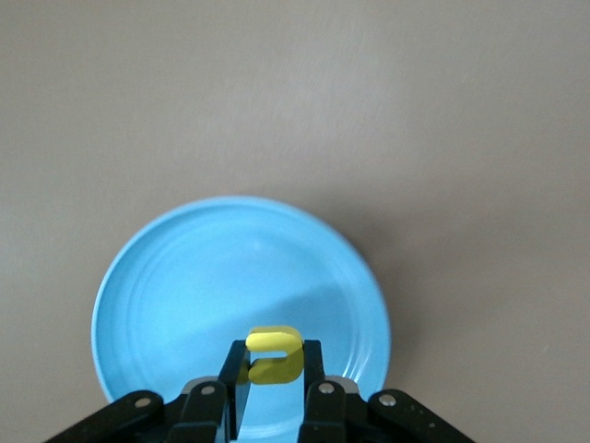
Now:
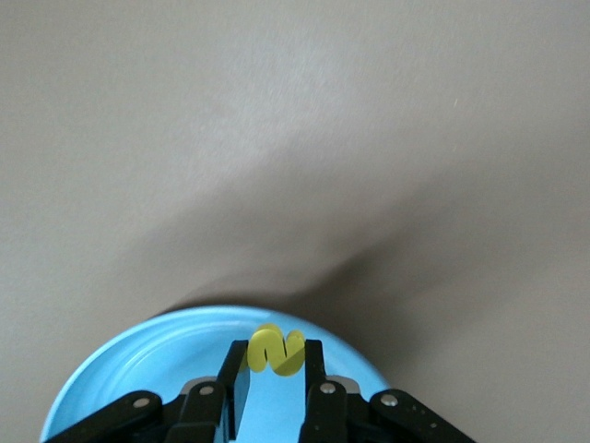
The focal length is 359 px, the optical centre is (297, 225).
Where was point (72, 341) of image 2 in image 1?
[129, 222]
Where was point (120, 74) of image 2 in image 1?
[210, 16]
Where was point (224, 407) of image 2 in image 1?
on the gripper
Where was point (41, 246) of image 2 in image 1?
[122, 140]
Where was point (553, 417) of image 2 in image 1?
[504, 352]
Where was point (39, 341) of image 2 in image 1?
[104, 217]
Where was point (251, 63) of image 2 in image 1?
[311, 24]
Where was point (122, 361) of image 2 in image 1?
[169, 240]
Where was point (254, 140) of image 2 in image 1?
[303, 84]
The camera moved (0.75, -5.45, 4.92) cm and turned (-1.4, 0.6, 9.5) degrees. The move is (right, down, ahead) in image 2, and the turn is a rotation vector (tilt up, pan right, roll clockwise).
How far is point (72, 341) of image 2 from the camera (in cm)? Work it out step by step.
Same point in image 1: (129, 222)
Lens distortion: small
With the camera's turn undone = (129, 222) rotated by (1.4, -0.6, -9.5) degrees = (126, 241)
Shift in y = 241 - 341 = -100 px
Pixels from centre = 241 - 225 = 16 px
Depth = (focal length × move down - pixels from centre × move ahead) / shift = (359 × (-5.45) - 16 × 4.92) / (-100) = (-1956.55 - 78.72) / (-100) = -2035.27 / (-100) = 20.4 cm
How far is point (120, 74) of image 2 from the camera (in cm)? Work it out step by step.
Same point in image 1: (210, 16)
Lens distortion: small
With the camera's turn undone = (210, 16) rotated by (1.4, -0.6, -9.5) degrees = (170, 21)
Shift in y = 21 - 74 = -53 px
Pixels from centre = 21 - 225 = -204 px
Depth = (focal length × move down - pixels from centre × move ahead) / shift = (359 × (-5.45) - (-204) × 4.92) / (-53) = (-1956.55 - (-1003.68)) / (-53) = -952.87 / (-53) = 18.0 cm
